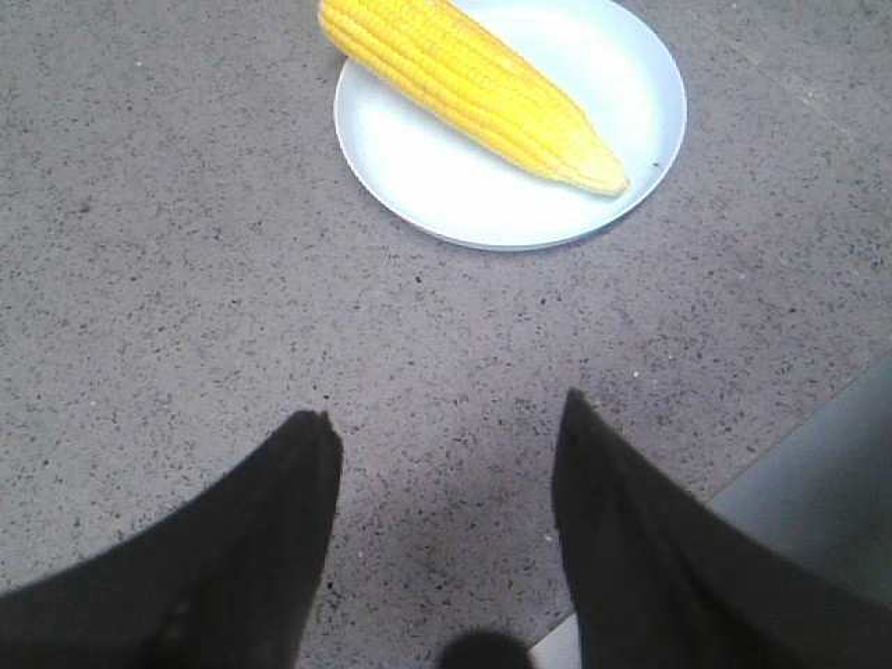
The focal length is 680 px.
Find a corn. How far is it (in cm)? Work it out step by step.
Location: (466, 87)
Edges: (450, 126), (506, 46)
Span in pixels = sqrt((506 - 450)^2 + (126 - 46)^2) = 98 px
Physical span ≈ 4.6 cm
Depth = focal length * physical span / span in pixels = 680 * 4.6 / 98 = 31.9 cm
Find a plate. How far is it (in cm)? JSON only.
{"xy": [446, 197], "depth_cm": 35.0}
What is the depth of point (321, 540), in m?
0.11
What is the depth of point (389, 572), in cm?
27.5
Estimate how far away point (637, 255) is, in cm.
33.6
